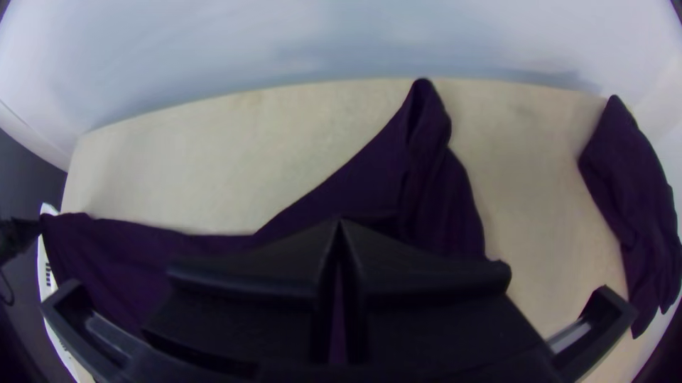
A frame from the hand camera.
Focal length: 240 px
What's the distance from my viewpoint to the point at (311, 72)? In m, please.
0.289 m
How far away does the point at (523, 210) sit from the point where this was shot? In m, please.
0.167 m
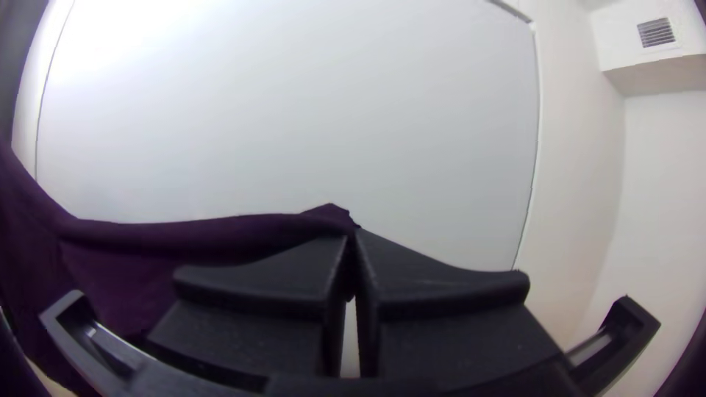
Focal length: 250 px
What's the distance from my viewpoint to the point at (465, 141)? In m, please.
0.576 m
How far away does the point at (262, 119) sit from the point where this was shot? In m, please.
0.492 m
